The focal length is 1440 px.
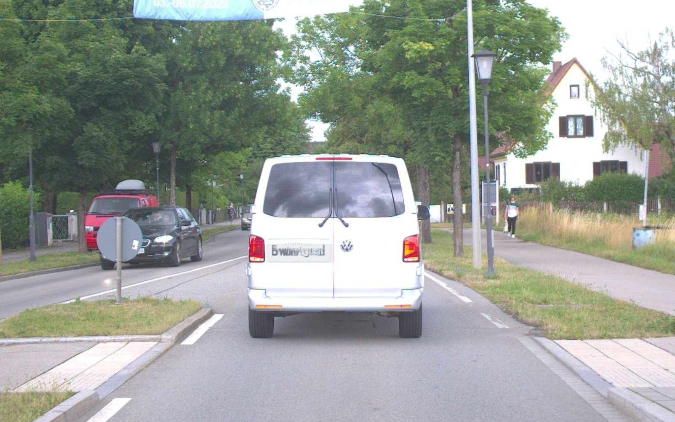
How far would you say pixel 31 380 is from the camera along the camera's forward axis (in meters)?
12.0

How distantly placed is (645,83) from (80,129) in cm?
4724

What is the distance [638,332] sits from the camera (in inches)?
610

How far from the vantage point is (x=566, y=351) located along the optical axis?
561 inches

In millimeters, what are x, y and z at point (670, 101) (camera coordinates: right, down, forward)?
(17723, -5783, 76606)

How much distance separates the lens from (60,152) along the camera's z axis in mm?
38329

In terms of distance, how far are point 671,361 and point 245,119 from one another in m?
46.4

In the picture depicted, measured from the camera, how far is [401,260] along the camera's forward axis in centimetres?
1441

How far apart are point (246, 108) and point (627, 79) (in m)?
27.8

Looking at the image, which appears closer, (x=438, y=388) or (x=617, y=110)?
(x=438, y=388)

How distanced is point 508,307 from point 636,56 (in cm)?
6069

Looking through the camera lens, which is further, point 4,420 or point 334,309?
point 334,309

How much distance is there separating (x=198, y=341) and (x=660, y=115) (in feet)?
214

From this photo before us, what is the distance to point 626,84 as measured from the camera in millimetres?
78949

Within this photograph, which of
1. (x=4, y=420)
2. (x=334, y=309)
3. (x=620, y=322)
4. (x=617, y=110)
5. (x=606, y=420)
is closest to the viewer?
(x=4, y=420)

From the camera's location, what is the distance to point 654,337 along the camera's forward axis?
15.1 m

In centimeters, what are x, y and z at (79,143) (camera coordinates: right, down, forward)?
(-696, -181, 3902)

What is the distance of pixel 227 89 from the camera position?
5869 cm

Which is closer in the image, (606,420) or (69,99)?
(606,420)

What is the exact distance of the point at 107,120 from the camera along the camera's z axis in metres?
38.8

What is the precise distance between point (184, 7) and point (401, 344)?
16220mm

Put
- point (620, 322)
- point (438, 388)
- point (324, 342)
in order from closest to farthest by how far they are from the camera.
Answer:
point (438, 388), point (324, 342), point (620, 322)

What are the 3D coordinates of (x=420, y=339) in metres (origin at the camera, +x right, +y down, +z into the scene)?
(0.87, 1.33, 14.98)
